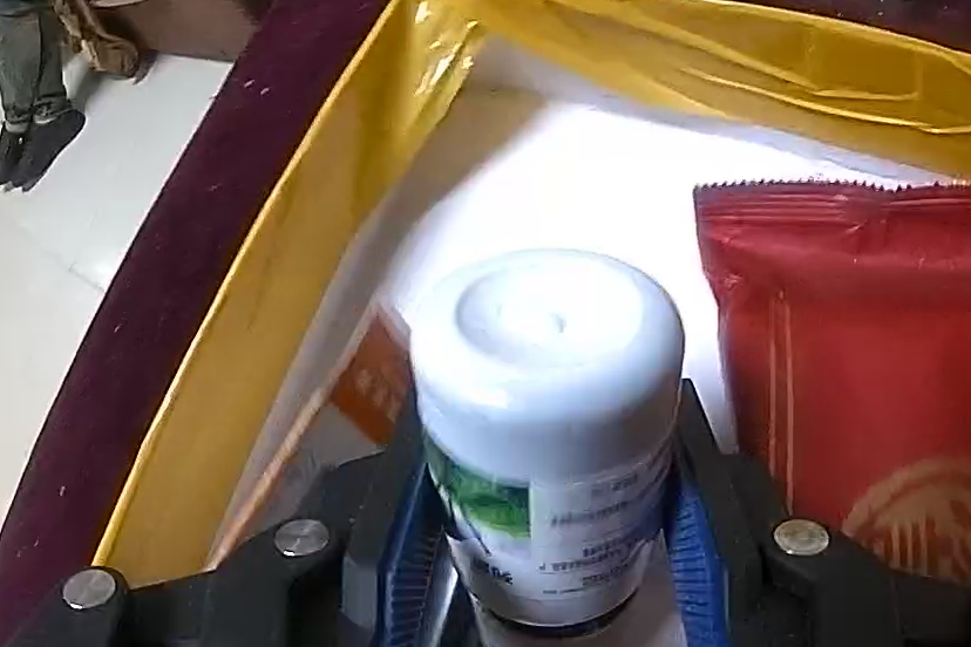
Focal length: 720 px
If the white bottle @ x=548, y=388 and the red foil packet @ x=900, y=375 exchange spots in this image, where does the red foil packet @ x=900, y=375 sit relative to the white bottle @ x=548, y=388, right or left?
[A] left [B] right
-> A
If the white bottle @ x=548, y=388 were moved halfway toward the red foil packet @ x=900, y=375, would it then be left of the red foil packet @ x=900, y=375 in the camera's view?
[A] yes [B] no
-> A
